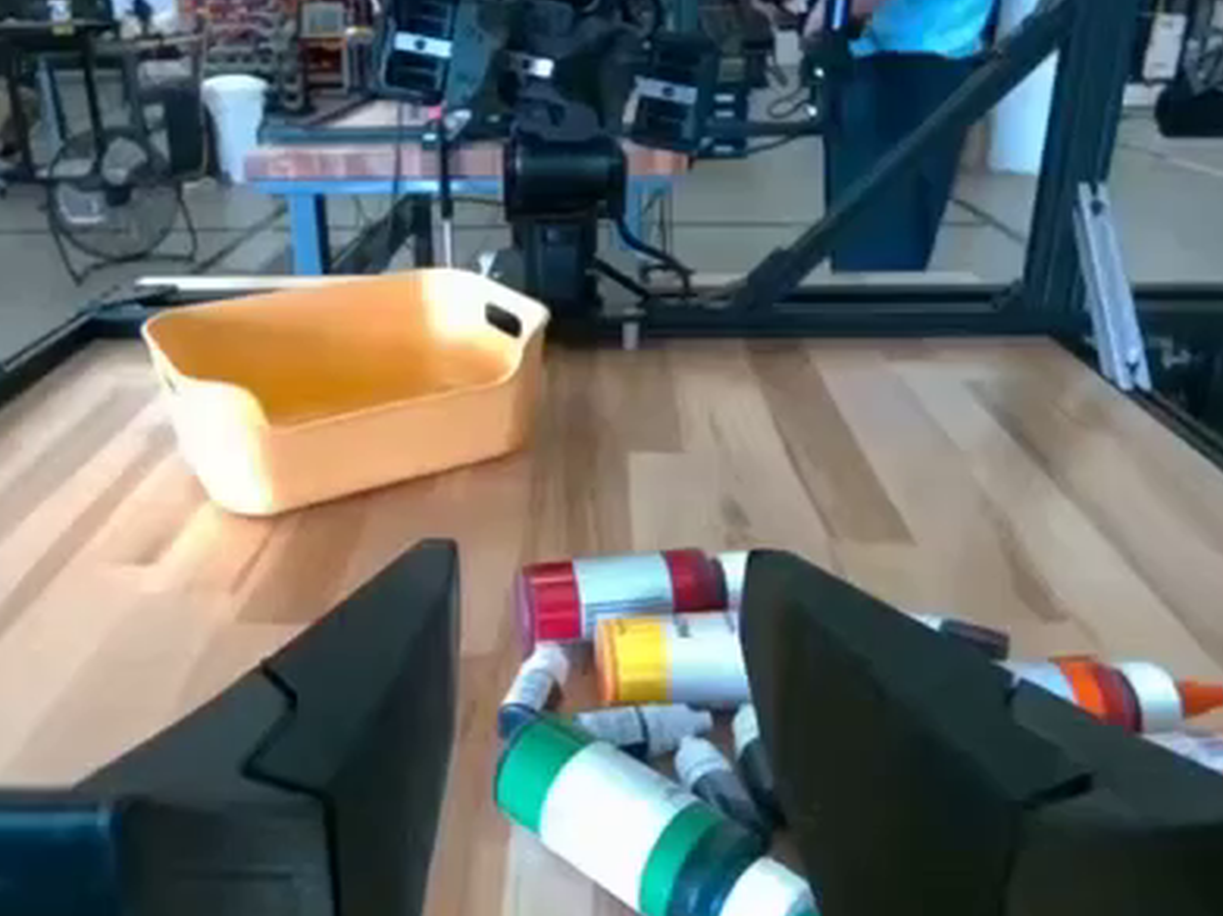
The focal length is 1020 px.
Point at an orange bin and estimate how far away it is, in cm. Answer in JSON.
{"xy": [358, 382], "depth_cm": 64.3}
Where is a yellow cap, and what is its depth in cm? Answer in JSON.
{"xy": [630, 642], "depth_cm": 35.2}
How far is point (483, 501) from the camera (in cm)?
52.5
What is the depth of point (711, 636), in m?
0.353
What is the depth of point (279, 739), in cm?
6.5
